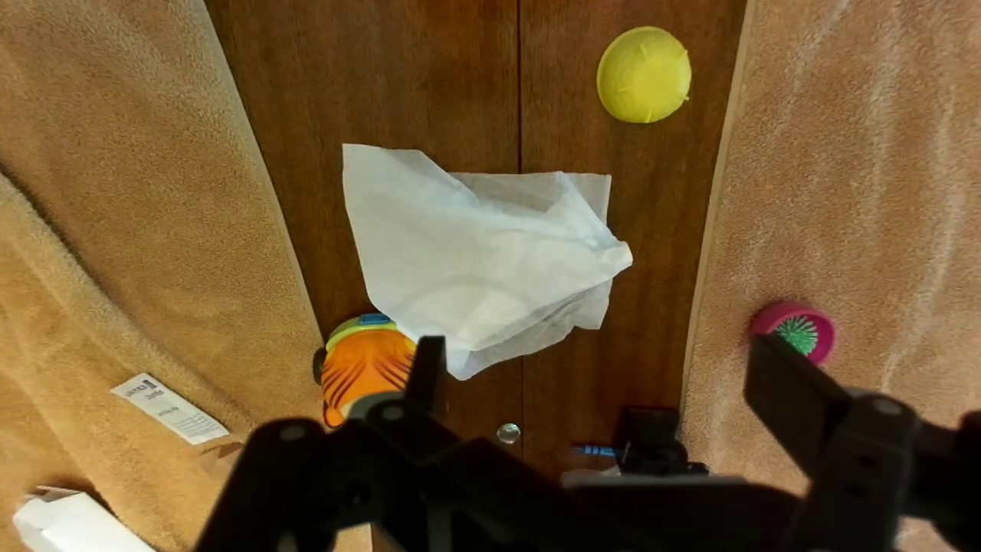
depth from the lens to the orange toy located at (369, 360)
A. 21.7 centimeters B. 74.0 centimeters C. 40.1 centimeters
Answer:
C
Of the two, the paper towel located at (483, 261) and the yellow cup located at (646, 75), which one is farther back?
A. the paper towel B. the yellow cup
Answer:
A
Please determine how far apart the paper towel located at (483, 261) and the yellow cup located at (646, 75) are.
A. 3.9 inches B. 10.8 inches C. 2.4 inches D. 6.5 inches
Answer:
D
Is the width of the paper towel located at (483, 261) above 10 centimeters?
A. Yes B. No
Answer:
A
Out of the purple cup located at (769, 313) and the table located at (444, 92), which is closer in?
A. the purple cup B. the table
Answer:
B
